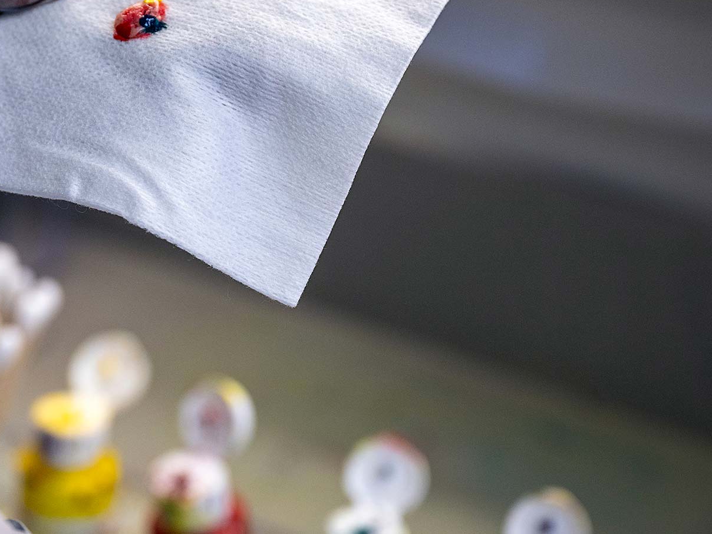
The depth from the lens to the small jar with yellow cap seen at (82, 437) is 57.3 cm.
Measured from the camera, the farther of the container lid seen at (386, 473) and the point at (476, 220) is the point at (476, 220).
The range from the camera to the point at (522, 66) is 66.9 cm.
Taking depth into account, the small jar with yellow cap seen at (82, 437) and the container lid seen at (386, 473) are 10.2 cm apart.
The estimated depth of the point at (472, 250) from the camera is 72.4 cm.
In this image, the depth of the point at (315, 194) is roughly 42.3 cm.
